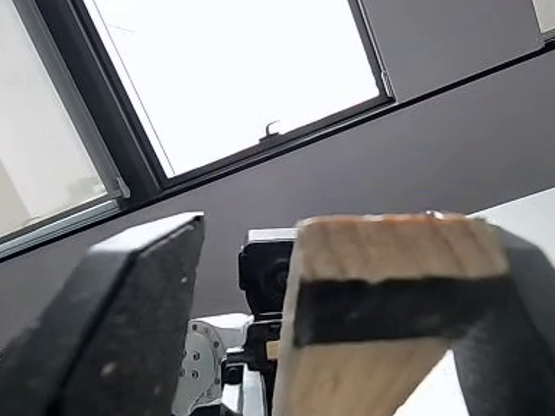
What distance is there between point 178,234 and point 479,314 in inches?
2
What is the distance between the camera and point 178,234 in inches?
4
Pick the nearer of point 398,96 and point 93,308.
point 93,308
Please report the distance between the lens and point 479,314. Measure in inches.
3
